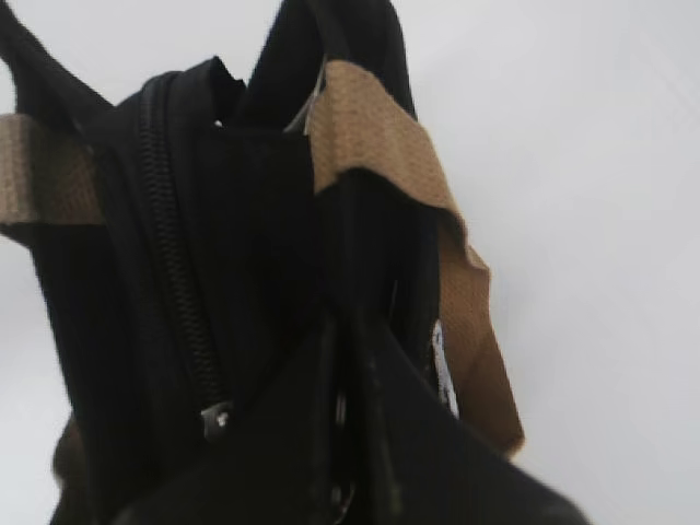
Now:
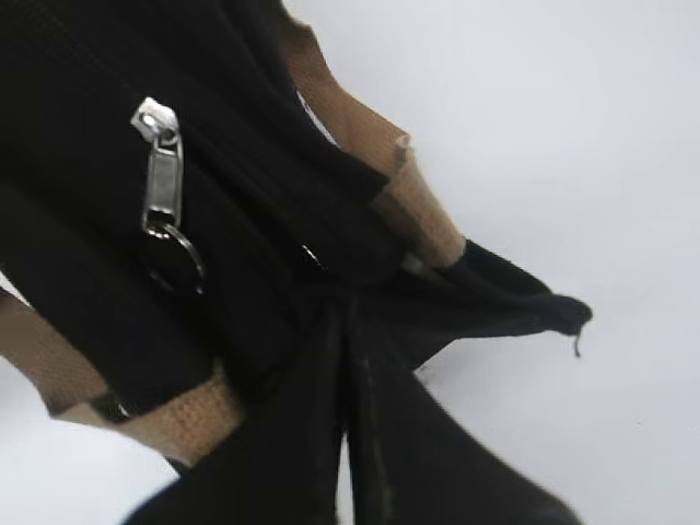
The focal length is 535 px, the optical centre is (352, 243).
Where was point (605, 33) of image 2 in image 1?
out of view
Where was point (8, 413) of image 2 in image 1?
out of view
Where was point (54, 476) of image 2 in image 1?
out of view
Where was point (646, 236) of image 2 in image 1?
[467, 126]
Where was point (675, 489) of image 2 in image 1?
[549, 346]
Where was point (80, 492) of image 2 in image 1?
out of view
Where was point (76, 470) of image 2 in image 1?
out of view
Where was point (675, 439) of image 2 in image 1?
[537, 301]
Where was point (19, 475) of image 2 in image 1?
out of view
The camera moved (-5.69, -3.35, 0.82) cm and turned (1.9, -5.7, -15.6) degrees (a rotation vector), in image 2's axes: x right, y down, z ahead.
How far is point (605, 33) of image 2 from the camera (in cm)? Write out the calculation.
Same point in image 1: out of view, so can't triangulate
Depth ≈ 34.7 cm
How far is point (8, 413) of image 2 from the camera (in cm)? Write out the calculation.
Same point in image 1: out of view, so can't triangulate
Depth ≈ 30.0 cm
